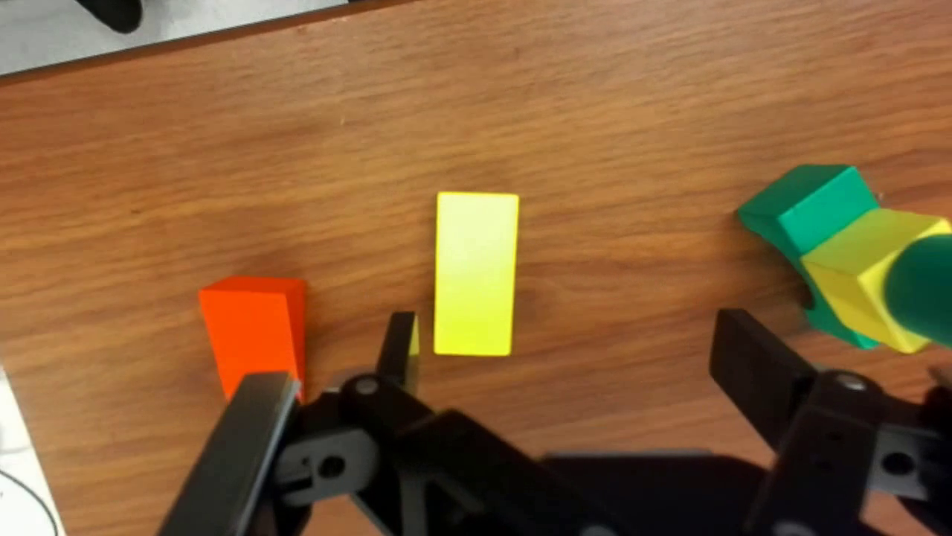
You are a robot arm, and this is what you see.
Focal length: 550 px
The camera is 20 cm above the table.
